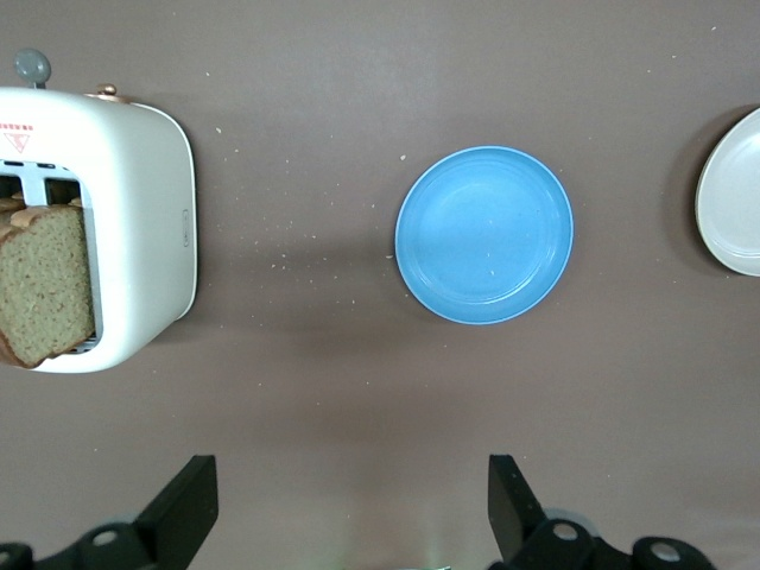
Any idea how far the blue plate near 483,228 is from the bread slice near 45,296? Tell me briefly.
approx 41.1 cm

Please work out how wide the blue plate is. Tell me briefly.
Close to 19.7 cm.

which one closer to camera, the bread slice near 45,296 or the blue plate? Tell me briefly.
The bread slice is closer.

